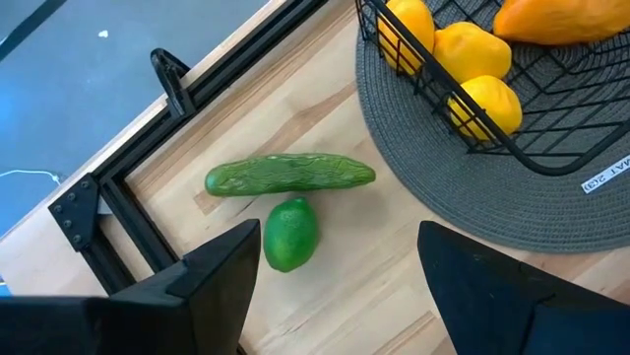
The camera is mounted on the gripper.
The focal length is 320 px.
For someone standing across from the camera and looking straight back at it, is the cucumber to the left or right of the yellow lemon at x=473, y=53?
Answer:
Right
If the yellow lemon and the lime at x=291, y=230 were packed in a box in reverse order from how the photo shows them, which side would the lime be on, right or left?
Answer:
Right
